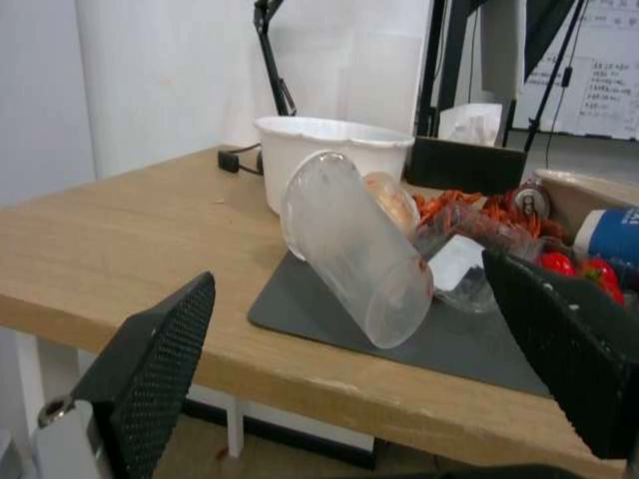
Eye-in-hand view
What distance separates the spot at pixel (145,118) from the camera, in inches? 35.1 inches
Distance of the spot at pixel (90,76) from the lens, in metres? 0.887 metres
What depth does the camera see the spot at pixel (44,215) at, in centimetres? 36.4 centimetres
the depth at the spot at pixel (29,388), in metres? 0.377 metres
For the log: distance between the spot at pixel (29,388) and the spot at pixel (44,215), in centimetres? 15.4 centimetres
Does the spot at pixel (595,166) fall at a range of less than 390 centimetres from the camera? yes
